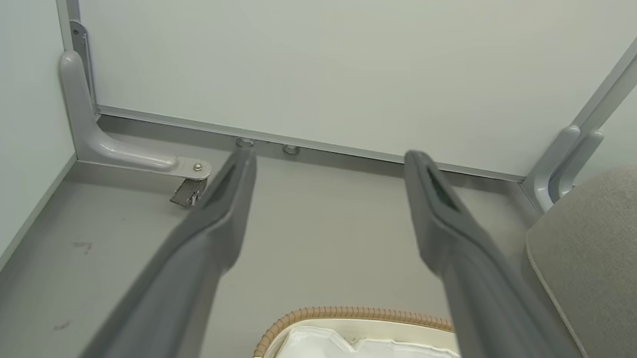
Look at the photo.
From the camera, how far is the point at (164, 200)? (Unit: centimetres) 66.0 cm from the camera.
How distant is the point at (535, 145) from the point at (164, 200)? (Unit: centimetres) It's about 77.4 cm.
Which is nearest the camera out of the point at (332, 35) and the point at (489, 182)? Looks like the point at (332, 35).
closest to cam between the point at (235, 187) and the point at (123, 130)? It looks like the point at (235, 187) is nearer.
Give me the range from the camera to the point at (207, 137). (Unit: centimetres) Somewhere near 80.3 cm.
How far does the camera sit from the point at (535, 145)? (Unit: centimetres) Depth: 80.0 cm.
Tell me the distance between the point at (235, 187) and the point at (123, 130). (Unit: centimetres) approx 77.3 cm
